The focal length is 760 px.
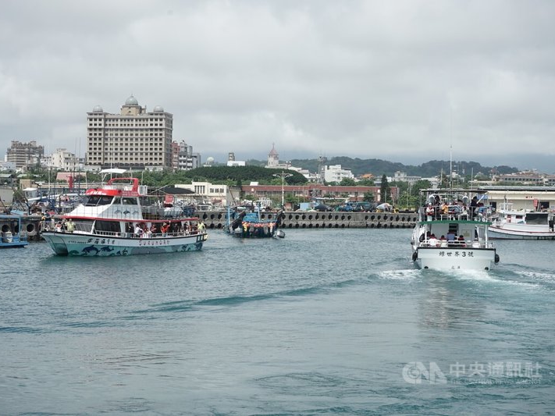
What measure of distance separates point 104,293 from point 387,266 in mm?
22677

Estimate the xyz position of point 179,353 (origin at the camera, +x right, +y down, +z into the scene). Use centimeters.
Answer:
(-327, 486, 2555)

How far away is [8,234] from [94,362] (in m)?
48.6

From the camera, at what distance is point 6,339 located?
90.7 feet

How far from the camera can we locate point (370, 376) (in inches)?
896

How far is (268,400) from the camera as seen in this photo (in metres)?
20.7

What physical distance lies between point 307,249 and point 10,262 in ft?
101

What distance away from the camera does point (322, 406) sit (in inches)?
793

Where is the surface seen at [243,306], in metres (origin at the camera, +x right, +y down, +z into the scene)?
(-1.57, 4.59, 35.67)

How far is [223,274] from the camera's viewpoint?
5058 centimetres

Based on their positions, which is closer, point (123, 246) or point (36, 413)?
point (36, 413)

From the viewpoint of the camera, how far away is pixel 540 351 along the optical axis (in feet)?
85.0

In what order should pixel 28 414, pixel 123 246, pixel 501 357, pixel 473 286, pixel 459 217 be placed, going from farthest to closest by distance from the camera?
pixel 123 246
pixel 459 217
pixel 473 286
pixel 501 357
pixel 28 414

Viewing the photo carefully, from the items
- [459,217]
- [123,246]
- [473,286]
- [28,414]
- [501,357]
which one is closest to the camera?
[28,414]

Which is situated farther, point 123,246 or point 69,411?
point 123,246

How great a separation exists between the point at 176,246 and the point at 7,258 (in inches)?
604

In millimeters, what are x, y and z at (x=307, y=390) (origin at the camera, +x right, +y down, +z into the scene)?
(832, 5128, 21467)

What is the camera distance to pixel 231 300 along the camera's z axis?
37285 mm

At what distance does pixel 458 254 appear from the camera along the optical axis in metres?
44.6

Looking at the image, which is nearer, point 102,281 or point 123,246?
point 102,281

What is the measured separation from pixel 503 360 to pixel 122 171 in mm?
49337

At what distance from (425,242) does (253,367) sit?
25842mm

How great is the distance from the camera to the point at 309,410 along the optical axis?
19.8m
